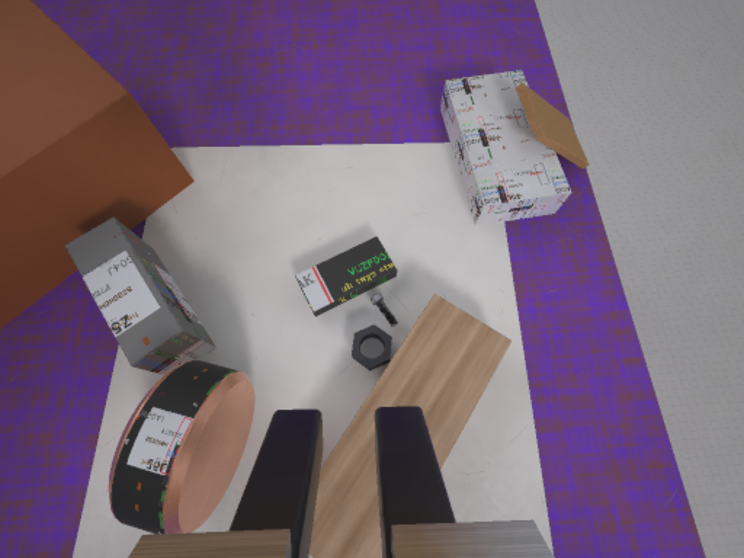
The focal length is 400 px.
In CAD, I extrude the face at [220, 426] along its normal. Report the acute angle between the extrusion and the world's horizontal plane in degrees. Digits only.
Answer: 0
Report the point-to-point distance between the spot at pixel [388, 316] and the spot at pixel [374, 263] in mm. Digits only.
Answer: 39
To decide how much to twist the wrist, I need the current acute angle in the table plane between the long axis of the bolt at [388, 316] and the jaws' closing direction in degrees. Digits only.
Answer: 58
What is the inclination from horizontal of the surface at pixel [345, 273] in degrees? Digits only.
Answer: 0
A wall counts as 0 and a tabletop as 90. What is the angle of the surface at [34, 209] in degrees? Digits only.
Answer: 0
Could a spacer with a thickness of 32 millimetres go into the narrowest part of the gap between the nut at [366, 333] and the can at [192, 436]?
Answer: Yes.
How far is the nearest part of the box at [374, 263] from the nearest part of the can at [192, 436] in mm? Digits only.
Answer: 60
